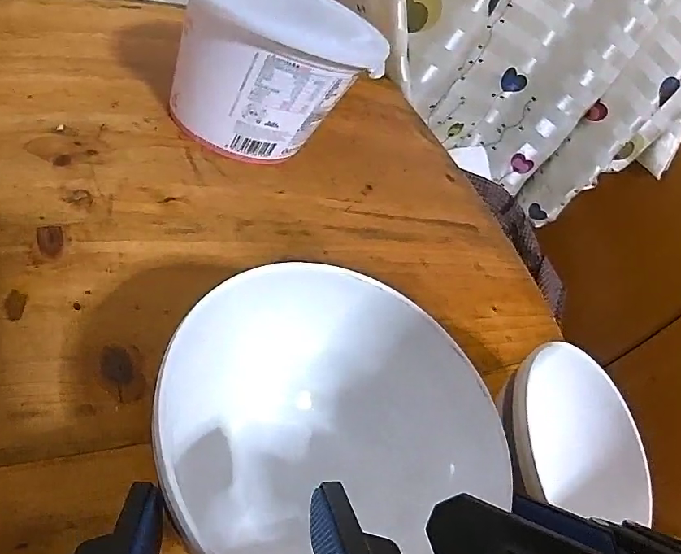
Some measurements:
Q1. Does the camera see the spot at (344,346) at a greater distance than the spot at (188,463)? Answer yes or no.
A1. Yes.

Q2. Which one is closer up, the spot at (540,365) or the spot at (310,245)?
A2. The spot at (540,365).

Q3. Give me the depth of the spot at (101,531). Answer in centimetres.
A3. 12.9 cm.

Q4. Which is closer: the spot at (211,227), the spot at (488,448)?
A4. The spot at (488,448).

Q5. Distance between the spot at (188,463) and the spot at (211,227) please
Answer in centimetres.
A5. 13.5 cm.

